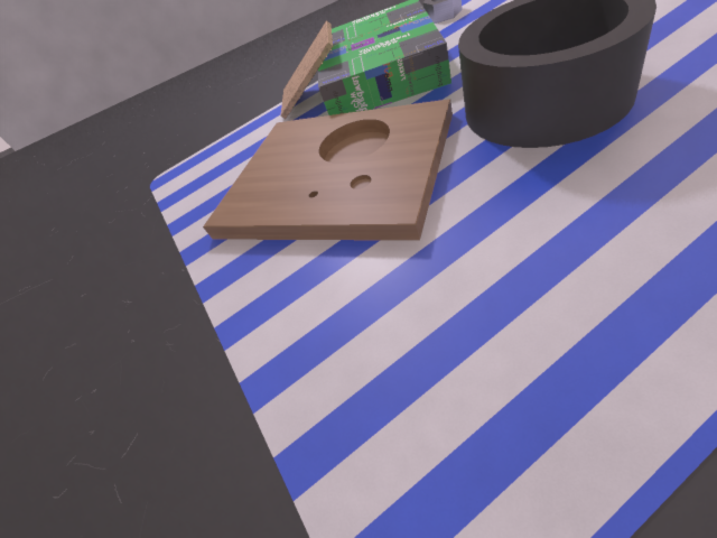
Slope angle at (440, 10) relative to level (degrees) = 90
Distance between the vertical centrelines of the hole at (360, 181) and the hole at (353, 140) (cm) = 5
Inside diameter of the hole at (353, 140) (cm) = 5
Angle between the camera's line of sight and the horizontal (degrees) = 46
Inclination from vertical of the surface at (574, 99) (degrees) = 0
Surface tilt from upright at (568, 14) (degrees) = 0
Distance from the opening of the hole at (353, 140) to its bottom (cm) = 1
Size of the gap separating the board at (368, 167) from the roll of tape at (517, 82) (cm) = 1
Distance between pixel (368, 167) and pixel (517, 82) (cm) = 9
